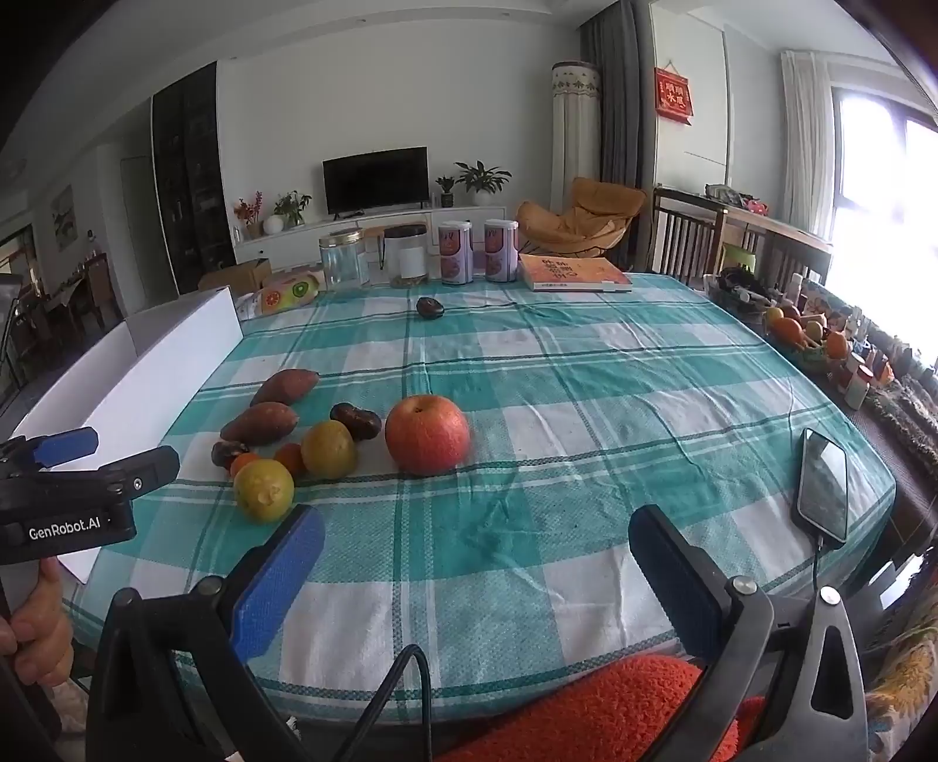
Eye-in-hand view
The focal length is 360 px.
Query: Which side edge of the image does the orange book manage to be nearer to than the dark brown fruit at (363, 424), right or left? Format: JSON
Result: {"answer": "right"}
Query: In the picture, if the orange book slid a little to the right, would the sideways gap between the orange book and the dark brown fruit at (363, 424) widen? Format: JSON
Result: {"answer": "yes"}
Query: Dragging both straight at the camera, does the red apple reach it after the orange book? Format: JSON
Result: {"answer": "no"}
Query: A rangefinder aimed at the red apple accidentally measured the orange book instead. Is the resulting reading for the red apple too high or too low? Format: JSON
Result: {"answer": "too high"}
